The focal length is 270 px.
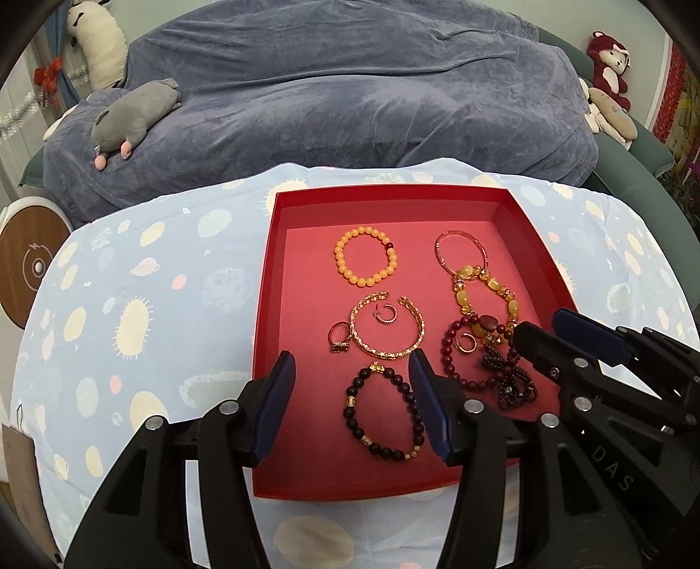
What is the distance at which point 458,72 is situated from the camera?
77.1 centimetres

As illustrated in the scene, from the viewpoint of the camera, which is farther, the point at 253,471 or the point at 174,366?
the point at 174,366

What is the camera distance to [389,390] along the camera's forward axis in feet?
0.595

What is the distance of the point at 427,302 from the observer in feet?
0.729

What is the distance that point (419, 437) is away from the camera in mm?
157

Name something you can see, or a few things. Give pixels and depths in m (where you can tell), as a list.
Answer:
- dark bead bracelet [385,416]
- red tray [263,315]: 0.169 m
- gold cuff [387,333]: 0.206 m

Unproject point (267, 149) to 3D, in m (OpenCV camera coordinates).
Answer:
(-0.226, -0.365, 0.639)

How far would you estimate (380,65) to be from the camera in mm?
778

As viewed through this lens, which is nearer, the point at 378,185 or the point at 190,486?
the point at 190,486

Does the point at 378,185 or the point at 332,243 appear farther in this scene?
the point at 332,243

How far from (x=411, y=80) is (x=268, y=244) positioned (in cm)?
97.0

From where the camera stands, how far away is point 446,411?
7.6 cm

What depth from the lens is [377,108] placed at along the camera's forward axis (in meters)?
0.623

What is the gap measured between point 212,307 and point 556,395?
31.5 centimetres

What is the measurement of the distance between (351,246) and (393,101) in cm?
62.2

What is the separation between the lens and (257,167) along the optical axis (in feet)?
2.209

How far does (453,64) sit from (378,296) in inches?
44.29

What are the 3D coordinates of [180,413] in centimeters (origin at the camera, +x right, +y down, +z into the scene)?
(-13.5, 10.3, 16.5)
